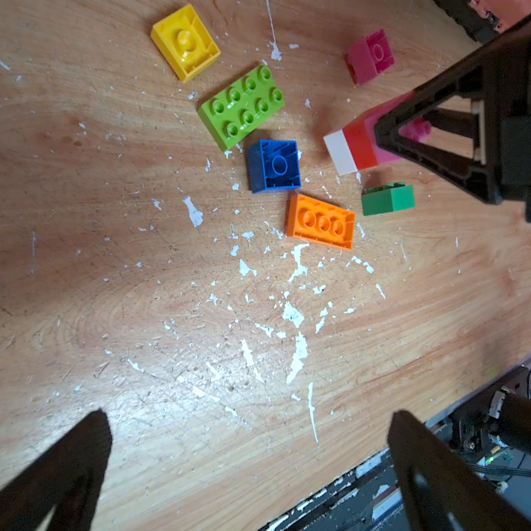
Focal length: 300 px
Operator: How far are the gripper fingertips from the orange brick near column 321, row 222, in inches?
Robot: 7.1
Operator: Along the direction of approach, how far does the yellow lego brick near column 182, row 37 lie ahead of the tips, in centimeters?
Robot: 16.9
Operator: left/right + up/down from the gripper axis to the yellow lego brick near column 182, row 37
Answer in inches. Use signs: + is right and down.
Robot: (-1.7, -4.7)
